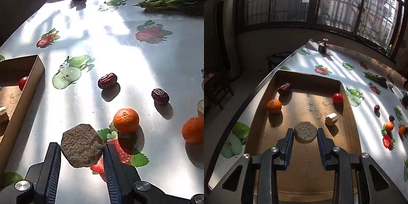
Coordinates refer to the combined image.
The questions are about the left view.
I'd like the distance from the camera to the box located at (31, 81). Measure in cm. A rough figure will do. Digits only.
36
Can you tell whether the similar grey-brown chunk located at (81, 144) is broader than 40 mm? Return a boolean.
False
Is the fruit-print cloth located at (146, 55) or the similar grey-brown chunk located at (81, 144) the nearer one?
similar grey-brown chunk
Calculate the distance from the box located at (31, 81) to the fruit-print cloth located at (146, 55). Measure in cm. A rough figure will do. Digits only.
21
